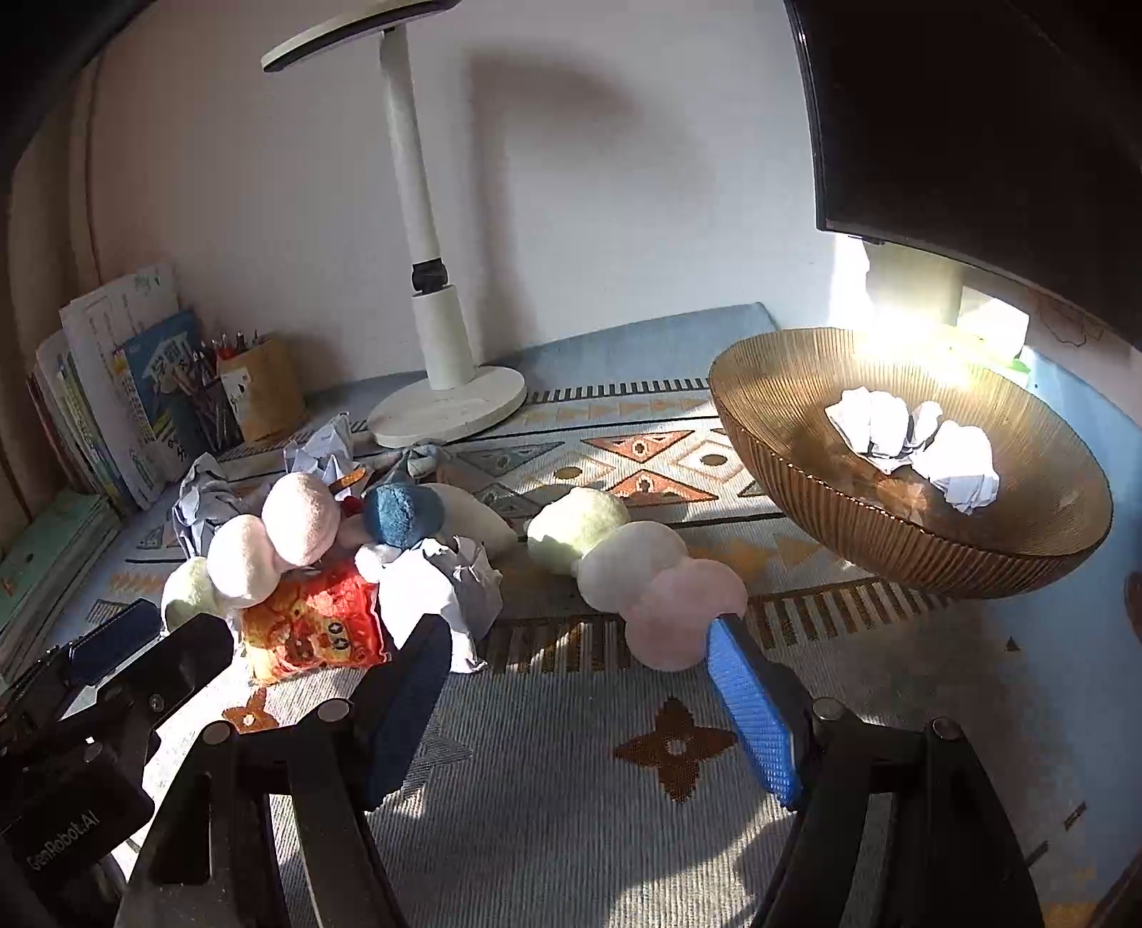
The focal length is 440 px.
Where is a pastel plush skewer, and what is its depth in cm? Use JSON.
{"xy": [642, 564], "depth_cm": 18.3}
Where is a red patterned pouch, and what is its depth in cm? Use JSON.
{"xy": [314, 628], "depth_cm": 16.6}
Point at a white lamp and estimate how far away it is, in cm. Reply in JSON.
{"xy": [428, 285], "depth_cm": 36.3}
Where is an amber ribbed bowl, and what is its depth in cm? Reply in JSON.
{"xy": [892, 542], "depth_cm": 12.4}
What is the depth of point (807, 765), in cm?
6.0
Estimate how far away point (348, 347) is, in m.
0.47
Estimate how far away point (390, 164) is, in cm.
33.6
